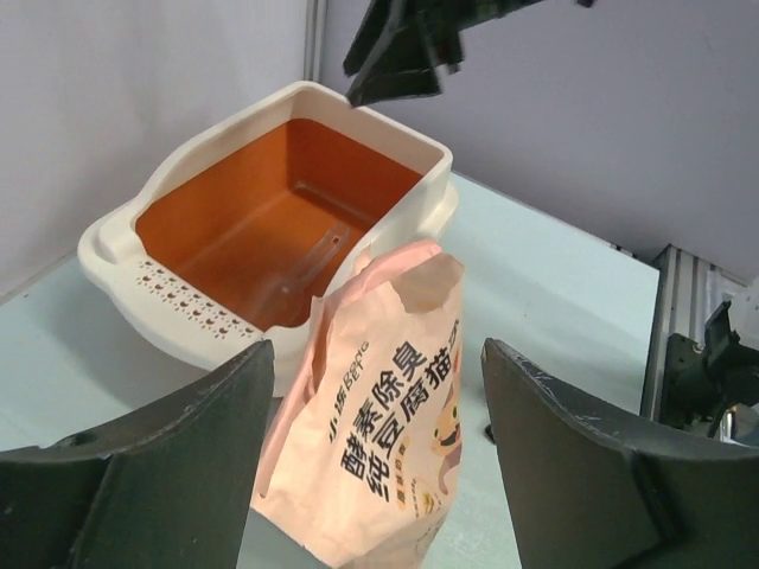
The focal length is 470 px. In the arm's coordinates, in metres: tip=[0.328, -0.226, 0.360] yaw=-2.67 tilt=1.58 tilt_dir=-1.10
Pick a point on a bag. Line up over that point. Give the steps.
Bag: at (357, 479)
Where the gripper would land: (337, 492)
Offset right in the picture ≈ 0.013 m
Offset up in the picture ≈ 0.012 m
Picture right, in the arm's axes = (cos(yaw), sin(yaw)) = (cos(-2.67), sin(-2.67)) = (-0.891, -0.454)
Picture up, in the arm's axes = (-sin(yaw), cos(yaw)) = (0.454, -0.891)
Move = offset right × picture right + offset up × picture up = 0.013 × (-0.891, -0.454) + 0.012 × (0.454, -0.891) = (-0.006, -0.017) m
Goal = tip + move = (0.328, -0.226) + (-0.006, -0.017) = (0.322, -0.243) m
Distance to move = √((-0.006)² + (-0.017)²) = 0.018 m
Lined up to begin with (within 0.02 m)? 0.018 < 0.02, so yes
